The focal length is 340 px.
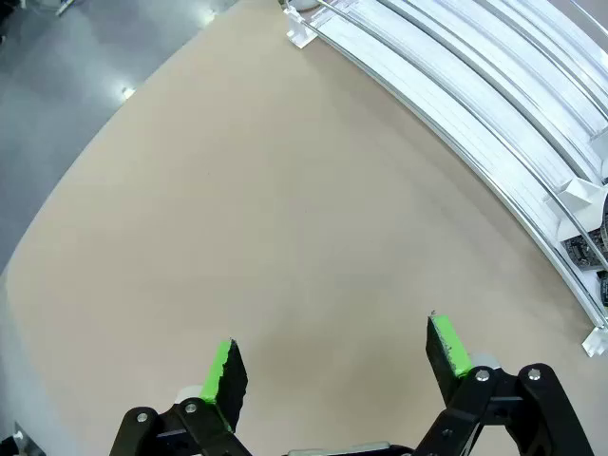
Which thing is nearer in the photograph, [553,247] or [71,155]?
[553,247]

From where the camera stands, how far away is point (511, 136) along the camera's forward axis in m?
0.22

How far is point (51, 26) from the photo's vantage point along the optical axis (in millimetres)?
1708

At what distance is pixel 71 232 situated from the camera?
0.992 feet

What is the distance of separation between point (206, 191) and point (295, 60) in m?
0.14

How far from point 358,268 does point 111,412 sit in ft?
0.93

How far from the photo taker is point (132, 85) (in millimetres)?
1422

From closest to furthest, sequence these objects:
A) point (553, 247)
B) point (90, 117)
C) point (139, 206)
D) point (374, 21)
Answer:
point (553, 247), point (374, 21), point (139, 206), point (90, 117)

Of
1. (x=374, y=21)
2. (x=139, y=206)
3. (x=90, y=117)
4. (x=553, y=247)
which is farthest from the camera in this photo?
(x=90, y=117)

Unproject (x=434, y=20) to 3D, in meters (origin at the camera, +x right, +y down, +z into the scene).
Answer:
(0.109, -0.196, 0.242)

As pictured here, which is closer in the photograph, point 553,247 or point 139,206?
point 553,247

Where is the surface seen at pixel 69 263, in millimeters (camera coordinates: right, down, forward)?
(-253, 21, 300)

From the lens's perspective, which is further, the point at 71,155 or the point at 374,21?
the point at 71,155

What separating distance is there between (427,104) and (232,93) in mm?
167

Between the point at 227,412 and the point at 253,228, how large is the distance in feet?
0.56

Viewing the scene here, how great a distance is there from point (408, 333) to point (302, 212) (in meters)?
0.12

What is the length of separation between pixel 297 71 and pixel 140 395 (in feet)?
1.07

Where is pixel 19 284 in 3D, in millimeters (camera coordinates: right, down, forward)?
(-365, 51, 318)

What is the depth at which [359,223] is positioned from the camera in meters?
0.25

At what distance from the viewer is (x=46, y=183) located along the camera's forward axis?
4.870 feet

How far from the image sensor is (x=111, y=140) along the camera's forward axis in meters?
0.30

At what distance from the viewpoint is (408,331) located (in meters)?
0.23

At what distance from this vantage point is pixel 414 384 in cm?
23.1
